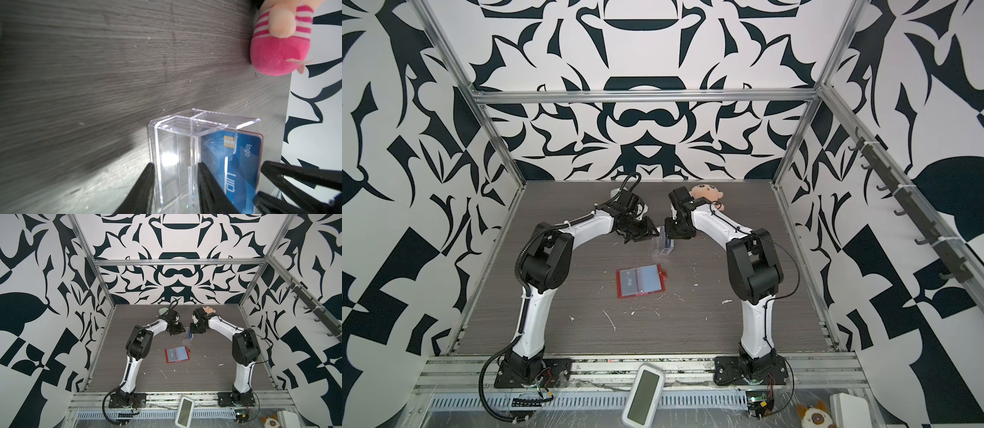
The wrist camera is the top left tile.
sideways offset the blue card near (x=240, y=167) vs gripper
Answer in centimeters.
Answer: 6.3 centimeters to the right.
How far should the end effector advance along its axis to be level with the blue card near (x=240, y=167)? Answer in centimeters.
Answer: Close to 1.2 centimeters.
